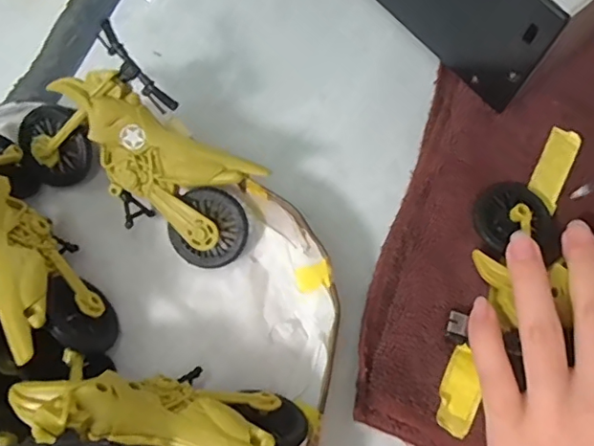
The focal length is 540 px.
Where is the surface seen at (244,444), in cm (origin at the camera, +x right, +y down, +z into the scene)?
(-1.9, 7.9, 19.1)

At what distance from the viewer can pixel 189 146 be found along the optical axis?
0.24m

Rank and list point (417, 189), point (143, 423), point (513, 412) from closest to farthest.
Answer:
point (143, 423) < point (513, 412) < point (417, 189)

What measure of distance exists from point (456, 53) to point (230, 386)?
20.2cm

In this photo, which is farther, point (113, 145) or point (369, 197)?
point (369, 197)

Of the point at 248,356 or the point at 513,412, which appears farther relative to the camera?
the point at 248,356

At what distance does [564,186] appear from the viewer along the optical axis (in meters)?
0.27

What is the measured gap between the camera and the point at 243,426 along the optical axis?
0.20m

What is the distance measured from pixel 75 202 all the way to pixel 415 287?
17.3cm

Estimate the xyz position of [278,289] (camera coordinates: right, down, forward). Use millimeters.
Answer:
(-9, 32, 261)

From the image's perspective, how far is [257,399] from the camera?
0.731ft

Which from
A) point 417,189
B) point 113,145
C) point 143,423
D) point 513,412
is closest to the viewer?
point 143,423

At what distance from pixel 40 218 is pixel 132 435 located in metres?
0.10

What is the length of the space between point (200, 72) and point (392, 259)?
14.6 centimetres

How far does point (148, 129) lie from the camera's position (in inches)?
9.56

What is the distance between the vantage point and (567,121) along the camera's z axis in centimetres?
27.4

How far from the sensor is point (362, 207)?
10.82 inches

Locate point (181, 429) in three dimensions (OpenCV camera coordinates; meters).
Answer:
(-0.042, 0.074, 0.194)

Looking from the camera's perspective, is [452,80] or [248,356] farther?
[452,80]

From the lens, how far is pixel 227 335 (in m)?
0.26

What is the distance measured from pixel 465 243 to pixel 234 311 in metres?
0.12

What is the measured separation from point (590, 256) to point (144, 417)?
0.20 m

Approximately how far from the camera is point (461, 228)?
26.3 cm
